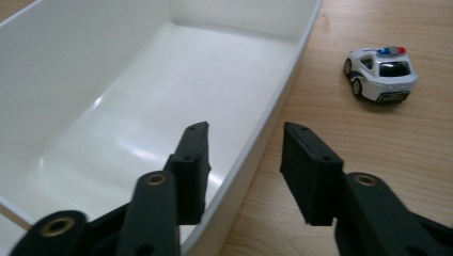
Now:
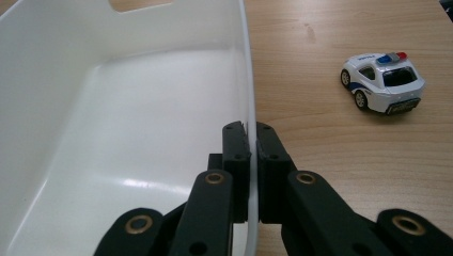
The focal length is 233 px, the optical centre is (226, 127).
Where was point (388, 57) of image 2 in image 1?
[387, 49]
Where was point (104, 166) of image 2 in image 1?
[119, 112]
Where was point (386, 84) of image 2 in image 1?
[381, 74]
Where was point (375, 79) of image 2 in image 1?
[372, 69]
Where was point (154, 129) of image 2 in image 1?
[167, 88]
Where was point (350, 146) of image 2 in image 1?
[338, 126]
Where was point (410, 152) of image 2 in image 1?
[391, 138]
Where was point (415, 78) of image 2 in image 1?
[409, 72]
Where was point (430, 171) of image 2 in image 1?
[404, 156]
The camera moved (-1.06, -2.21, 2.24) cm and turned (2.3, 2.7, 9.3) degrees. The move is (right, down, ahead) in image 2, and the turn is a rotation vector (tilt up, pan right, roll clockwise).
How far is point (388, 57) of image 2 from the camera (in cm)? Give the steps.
In image 1: (387, 49)
Lens distortion: small
With the camera's turn undone = (387, 49) rotated by (-2.3, -2.7, -9.3) degrees = (356, 38)
Shift in x = 356 - 388 = -32 px
Pixels from centre = 356 - 226 = 130 px
Depth = (focal length * move right - pixels from centre * move ahead) / shift = (233 * (-1.06) - 130 * 2.24) / (-32) = (-246.98 - 291.2) / (-32) = -538.18 / (-32) = 16.8 cm
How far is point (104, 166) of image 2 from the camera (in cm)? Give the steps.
In image 1: (119, 112)
Lens distortion: small
With the camera's turn undone = (119, 112) rotated by (-2.3, -2.7, -9.3) degrees = (105, 140)
Shift in y = 140 - 166 = -26 px
Pixels from centre = 140 - 127 = 13 px
Depth = (focal length * move down - pixels from centre * move ahead) / shift = (233 * (-2.21) - 13 * 2.24) / (-26) = (-514.93 - 29.12) / (-26) = -544.05 / (-26) = 20.9 cm
